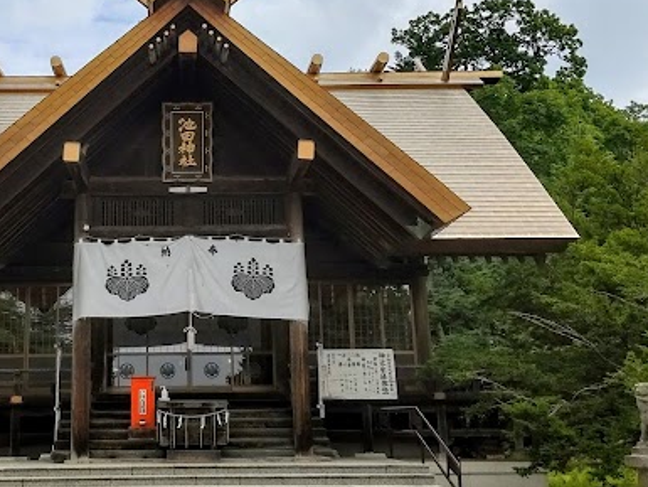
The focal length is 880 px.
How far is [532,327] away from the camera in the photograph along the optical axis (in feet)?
42.4

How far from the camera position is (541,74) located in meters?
35.5

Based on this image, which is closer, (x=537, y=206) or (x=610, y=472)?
(x=610, y=472)

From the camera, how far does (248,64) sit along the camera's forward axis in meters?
10.9

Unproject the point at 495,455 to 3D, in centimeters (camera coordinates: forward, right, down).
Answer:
(1325, 240, 302)

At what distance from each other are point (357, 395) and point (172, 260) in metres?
3.28

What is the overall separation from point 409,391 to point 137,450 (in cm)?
412

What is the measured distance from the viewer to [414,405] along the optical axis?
1305 cm

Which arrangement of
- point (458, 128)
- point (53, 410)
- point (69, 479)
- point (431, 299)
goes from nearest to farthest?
point (69, 479), point (53, 410), point (458, 128), point (431, 299)

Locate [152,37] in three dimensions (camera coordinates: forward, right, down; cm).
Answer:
(1048, -208, -251)

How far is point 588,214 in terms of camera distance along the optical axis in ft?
47.7

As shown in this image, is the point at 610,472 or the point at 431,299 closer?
the point at 610,472

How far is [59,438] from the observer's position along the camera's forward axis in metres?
11.6

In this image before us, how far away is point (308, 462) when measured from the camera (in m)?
10.1

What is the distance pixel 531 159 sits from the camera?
1159 inches

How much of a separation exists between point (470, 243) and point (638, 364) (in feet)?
13.5

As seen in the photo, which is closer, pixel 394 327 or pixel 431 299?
pixel 394 327

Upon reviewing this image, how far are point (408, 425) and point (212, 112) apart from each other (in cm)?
549

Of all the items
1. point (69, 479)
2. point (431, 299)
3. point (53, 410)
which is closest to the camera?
point (69, 479)

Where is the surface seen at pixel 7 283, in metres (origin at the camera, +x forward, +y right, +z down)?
(13.42, -5.00, 0.65)

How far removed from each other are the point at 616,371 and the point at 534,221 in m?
3.73

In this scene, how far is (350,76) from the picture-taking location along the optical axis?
17.7 m

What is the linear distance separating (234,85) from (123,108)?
4.98 feet
